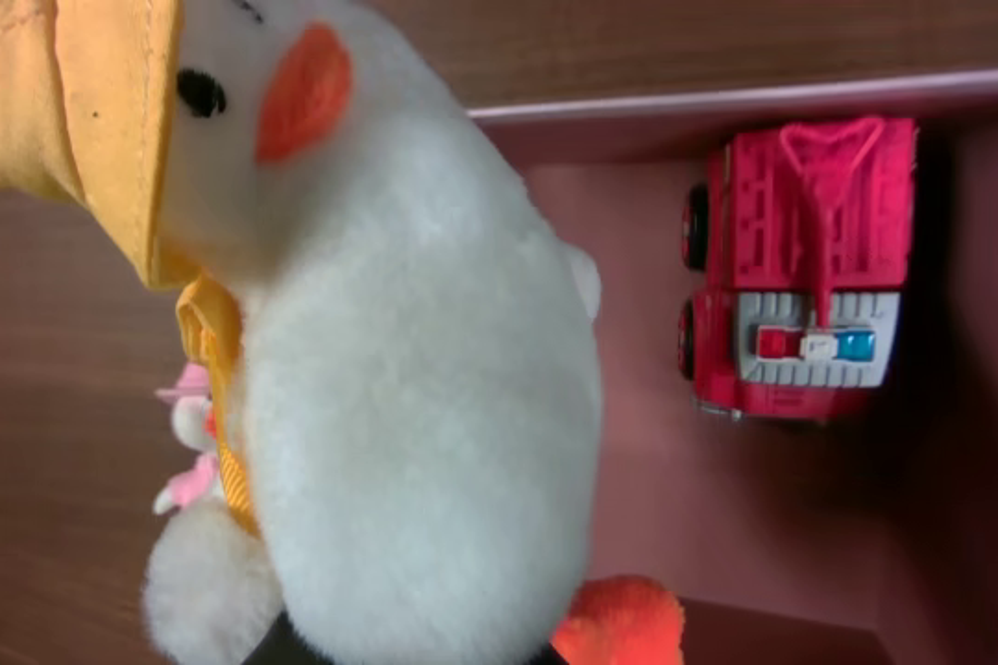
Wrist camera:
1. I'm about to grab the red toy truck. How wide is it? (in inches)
3.0 inches
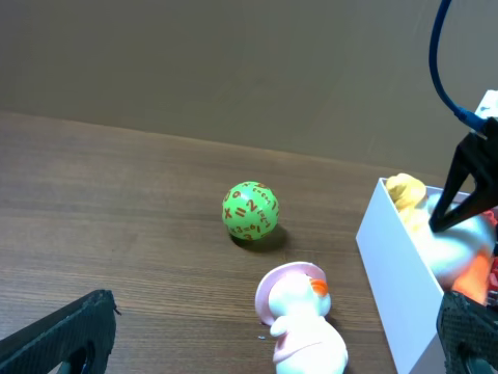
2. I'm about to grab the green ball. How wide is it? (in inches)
2.3 inches
